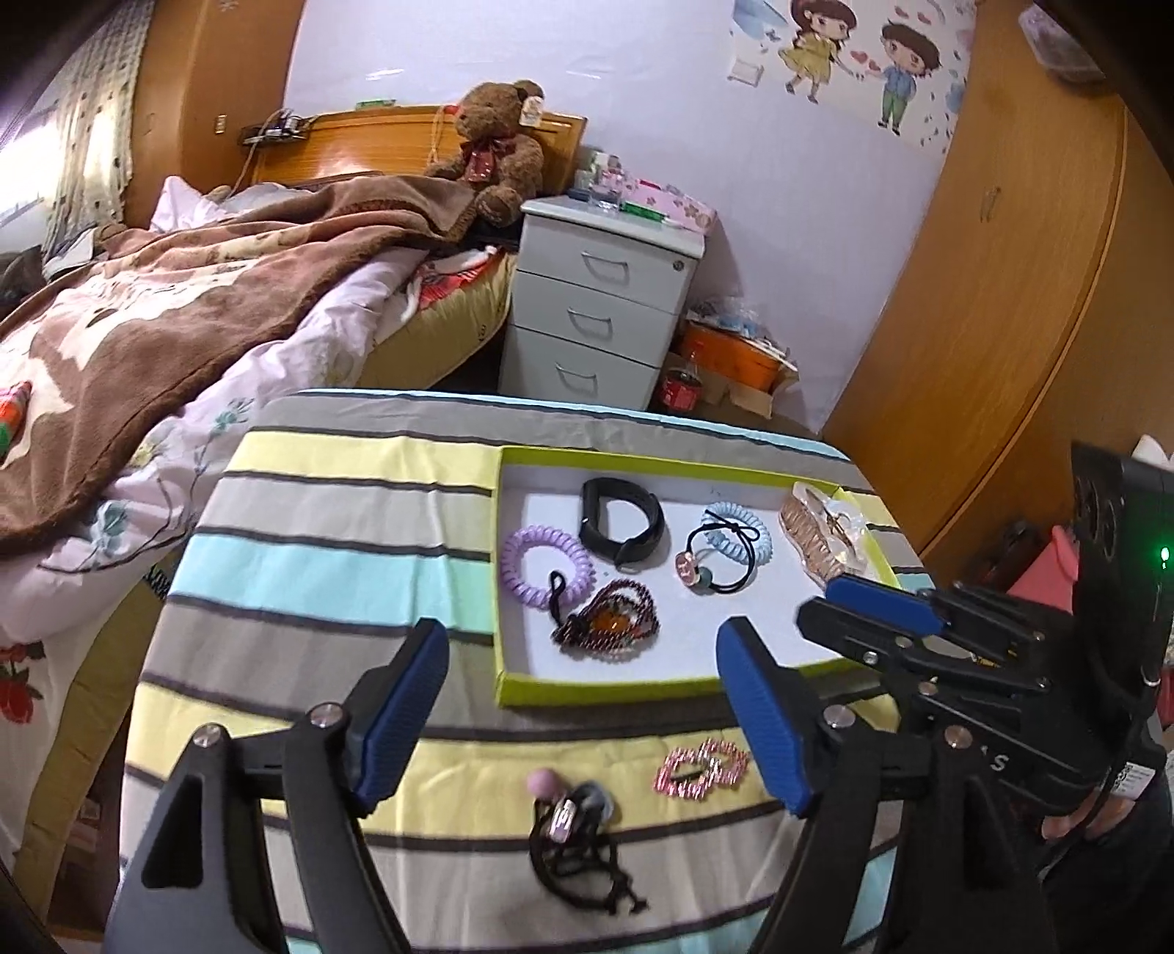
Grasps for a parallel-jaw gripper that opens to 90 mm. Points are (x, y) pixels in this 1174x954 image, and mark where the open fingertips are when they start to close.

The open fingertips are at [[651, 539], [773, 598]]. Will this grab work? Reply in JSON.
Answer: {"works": false, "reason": "blocked"}

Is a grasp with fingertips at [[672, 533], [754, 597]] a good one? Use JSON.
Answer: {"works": true}

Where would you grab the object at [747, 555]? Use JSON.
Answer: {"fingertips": [[671, 534], [756, 594]]}

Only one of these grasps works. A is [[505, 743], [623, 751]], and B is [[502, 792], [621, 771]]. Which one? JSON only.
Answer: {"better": "B", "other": "misses"}

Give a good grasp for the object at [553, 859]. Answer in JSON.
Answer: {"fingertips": [[489, 810], [641, 812]]}

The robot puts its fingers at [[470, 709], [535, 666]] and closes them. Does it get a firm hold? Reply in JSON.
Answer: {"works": true}

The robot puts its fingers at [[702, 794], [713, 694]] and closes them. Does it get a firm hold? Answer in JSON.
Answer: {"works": false, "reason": "off_balance"}

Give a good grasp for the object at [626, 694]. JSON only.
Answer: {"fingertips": [[552, 737], [587, 670]]}

